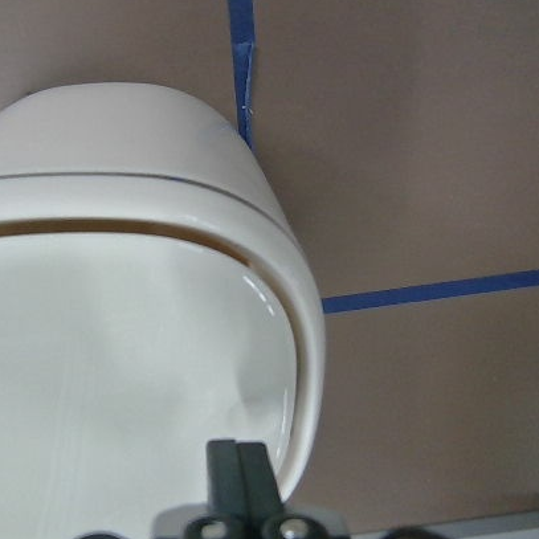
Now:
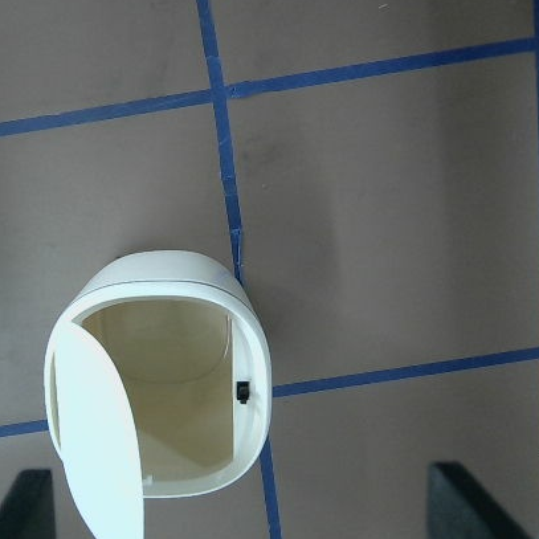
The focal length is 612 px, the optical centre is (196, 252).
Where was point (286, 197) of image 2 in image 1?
out of view
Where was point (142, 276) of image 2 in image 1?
[46, 156]
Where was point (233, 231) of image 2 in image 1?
[240, 46]
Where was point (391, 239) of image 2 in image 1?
[519, 67]
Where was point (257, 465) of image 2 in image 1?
hidden
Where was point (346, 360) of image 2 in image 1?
[408, 266]
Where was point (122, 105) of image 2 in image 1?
out of view
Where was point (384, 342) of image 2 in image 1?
[473, 239]
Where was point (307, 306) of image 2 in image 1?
[358, 182]
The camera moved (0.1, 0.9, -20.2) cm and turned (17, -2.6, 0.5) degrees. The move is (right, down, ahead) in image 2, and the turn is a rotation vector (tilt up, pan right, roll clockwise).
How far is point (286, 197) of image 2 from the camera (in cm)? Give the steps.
Match in image 1: out of view, so can't triangulate
Depth by eye: about 46.3 cm
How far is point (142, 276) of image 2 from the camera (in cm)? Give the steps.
Match in image 1: (46, 156)
Lens distortion: small
Corrected for the turn = (46, 156) rotated by (-17, 2.6, -0.5) degrees = (76, 340)
Disparity in x = 76 - 142 = -66 px
Pixels from centre = 76 - 196 = -120 px
Depth = (focal length * move right - pixels from centre * move ahead) / disparity = (612 * 0.1 - (-120) * (-20.2)) / (-66) = (61.2 - 2424) / (-66) = -2362.8 / (-66) = 35.8 cm
